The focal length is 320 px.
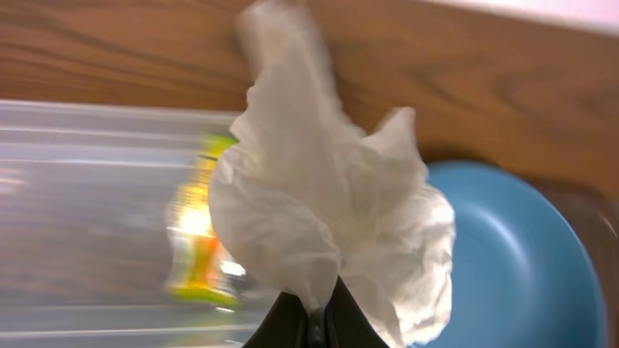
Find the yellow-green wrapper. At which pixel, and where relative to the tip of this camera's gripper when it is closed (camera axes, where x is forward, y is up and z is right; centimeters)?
(198, 241), offset (13.0, -1.4, -8.0)

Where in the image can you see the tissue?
(329, 213)

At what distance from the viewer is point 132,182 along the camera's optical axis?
26.8 cm

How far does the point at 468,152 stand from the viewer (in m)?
0.316

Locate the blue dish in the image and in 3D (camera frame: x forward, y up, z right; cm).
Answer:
(522,261), at (28.5, -8.0, 19.3)

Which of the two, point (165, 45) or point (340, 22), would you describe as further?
point (340, 22)

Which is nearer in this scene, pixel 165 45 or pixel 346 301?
pixel 346 301

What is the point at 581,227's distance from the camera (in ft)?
1.016

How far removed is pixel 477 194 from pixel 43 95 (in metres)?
0.401

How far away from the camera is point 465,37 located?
34.8 centimetres

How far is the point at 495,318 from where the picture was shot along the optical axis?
278 millimetres

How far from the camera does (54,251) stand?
247 millimetres

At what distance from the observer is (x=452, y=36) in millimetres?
346

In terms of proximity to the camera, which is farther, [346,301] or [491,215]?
[491,215]

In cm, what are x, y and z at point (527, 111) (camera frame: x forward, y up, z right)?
(33.5, 6.8, 23.2)

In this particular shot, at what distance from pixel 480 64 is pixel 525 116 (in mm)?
74

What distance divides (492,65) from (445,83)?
0.064 meters

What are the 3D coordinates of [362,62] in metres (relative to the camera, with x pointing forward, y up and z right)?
(0.325, 0.117, 0.052)

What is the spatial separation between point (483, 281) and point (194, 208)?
25.8 cm

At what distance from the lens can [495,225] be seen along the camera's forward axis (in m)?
0.289
